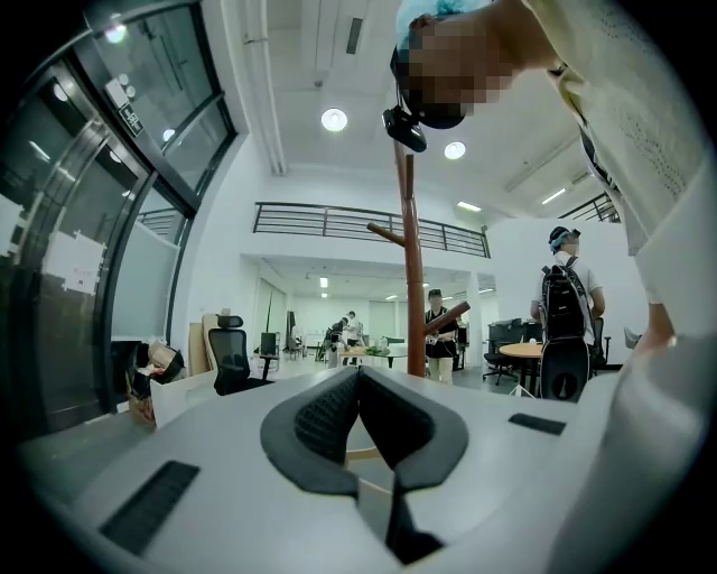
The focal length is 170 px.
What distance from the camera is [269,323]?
607.2cm

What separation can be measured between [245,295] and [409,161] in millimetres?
4305

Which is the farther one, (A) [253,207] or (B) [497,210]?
(B) [497,210]

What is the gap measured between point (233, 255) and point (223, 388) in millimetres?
2563

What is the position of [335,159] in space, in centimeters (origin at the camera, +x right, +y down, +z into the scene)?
(-58.8, -341.3, 393.3)

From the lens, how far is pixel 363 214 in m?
3.965

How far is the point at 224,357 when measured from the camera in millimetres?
1430

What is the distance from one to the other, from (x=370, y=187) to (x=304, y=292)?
200.87 inches

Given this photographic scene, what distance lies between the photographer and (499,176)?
400.2 centimetres

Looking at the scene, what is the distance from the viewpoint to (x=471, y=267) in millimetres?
4022

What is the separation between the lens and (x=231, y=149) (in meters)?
2.223

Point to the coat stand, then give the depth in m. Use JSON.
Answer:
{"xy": [412, 290], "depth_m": 0.300}

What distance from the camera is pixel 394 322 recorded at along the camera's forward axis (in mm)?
7403

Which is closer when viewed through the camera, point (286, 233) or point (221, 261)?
point (221, 261)

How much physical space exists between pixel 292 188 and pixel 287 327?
18.615 ft

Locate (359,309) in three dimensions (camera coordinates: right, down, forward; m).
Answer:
(0.076, 1.075, 7.460)

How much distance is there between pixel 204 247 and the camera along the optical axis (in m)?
1.967

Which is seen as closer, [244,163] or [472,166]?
[244,163]
